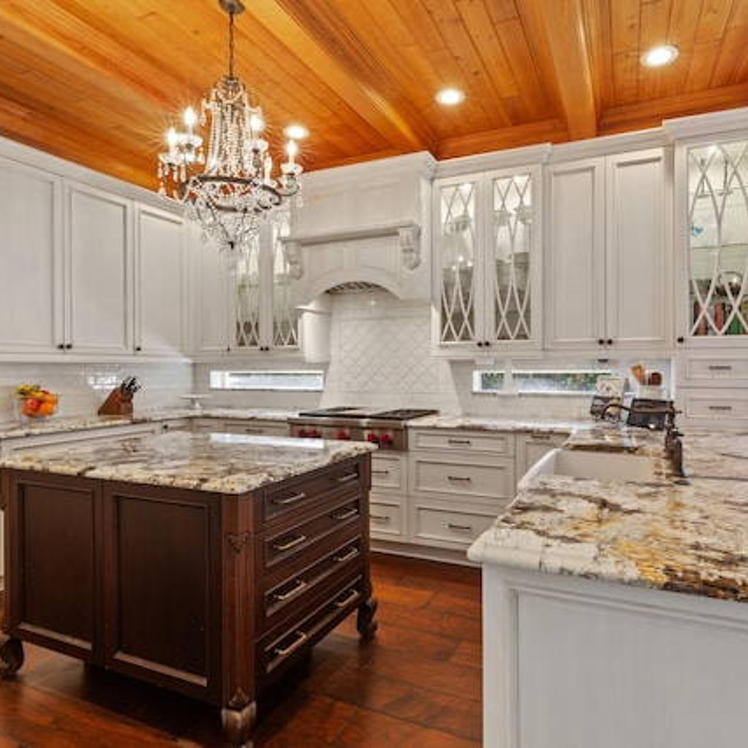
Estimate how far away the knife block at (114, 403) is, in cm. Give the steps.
Opposite edges: (97, 410), (132, 410)
Real size ≈ 26.4 cm
Size in pixels = 132 - 97 = 35 px
Focal length ≈ 540 px
Depth = focal length * real size / size in pixels = 540 * 26.4 / 35 = 407.3 cm
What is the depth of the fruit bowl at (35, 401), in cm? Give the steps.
Opposite edges: (17, 398), (59, 398)
Real size ≈ 27.1 cm
Size in pixels = 59 - 17 = 42 px
Depth = focal length * real size / size in pixels = 540 * 27.1 / 42 = 348.4 cm
